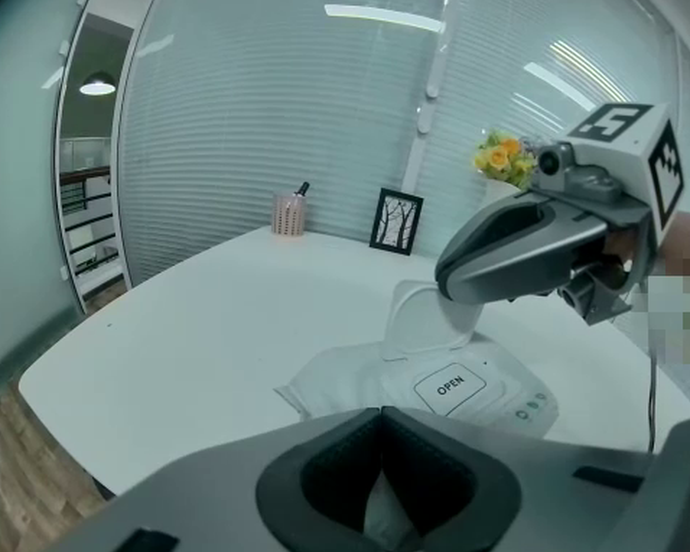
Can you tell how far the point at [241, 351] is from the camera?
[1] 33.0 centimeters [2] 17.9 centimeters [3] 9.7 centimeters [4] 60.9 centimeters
2
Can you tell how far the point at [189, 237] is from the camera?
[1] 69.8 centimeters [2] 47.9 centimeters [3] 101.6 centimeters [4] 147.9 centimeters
1
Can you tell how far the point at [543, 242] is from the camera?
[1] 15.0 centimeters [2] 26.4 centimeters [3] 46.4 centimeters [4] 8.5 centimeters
4
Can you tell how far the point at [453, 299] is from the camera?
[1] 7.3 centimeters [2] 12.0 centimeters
2
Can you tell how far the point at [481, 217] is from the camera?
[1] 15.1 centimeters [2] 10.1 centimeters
1
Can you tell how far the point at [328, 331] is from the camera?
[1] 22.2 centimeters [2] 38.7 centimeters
1
